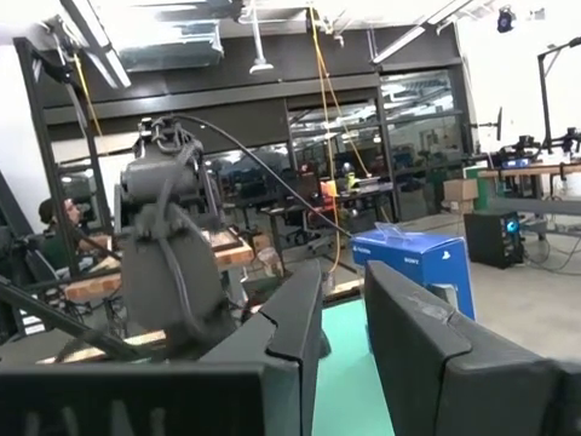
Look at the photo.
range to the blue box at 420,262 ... 443 mm.
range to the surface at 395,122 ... 5217 mm.
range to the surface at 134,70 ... 4607 mm.
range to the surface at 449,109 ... 5347 mm.
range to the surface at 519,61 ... 4173 mm.
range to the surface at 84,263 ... 2351 mm.
